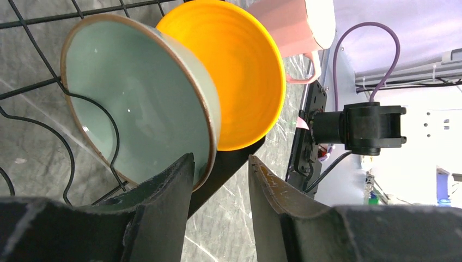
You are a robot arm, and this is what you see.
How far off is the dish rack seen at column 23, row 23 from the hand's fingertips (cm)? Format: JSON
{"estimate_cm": 15.0}
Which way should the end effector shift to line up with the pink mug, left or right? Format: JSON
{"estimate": "right"}
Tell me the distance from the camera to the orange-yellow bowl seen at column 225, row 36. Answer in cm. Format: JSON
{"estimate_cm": 19.0}
